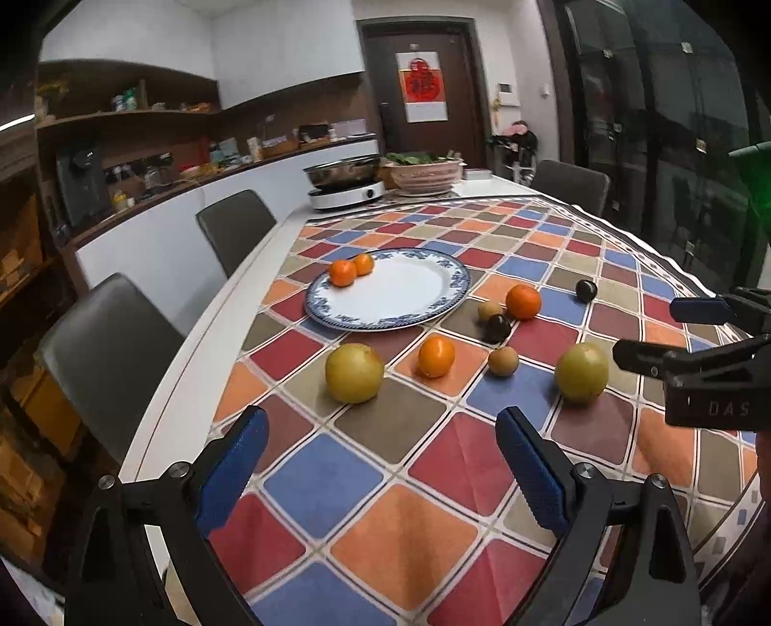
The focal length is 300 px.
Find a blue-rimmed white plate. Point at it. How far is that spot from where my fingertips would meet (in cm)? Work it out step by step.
Where the fingertips would meet: at (381, 404), depth ≈ 13.1 cm
Blue-rimmed white plate: at (434, 299), depth ≈ 35.0 cm
Forward = object depth − fingertip depth = 35.0 − 13.1 = 21.9 cm
Right of the fingertips ≈ 6.3 cm
Down from the fingertips ≈ -6.8 cm
Total distance = √(forward² + right² + down²) = √(21.9² + 6.3² + (-6.8)²) = 23.8 cm
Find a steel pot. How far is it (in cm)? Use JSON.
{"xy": [345, 186], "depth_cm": 82.2}
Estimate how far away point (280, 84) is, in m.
1.378
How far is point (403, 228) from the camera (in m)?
0.599
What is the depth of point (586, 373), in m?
0.180
